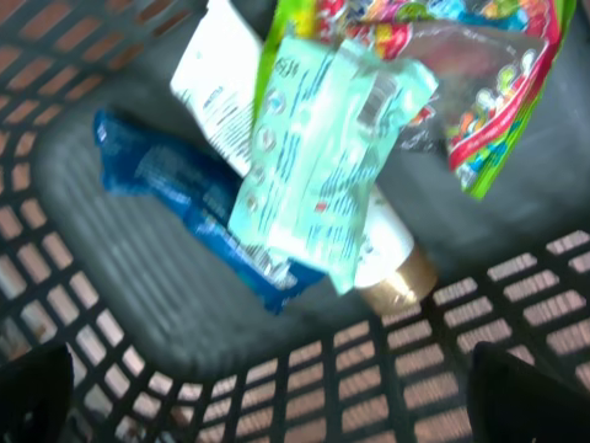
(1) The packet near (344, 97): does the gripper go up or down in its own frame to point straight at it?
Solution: up
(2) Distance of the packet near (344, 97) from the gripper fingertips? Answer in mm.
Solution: 133
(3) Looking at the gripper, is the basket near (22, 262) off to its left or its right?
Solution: left
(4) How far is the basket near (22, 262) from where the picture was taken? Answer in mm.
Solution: 268
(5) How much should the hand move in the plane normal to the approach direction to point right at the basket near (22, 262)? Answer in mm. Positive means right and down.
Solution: [-162, 70]
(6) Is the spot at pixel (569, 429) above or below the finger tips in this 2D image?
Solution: below
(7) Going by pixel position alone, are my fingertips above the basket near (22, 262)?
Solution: no
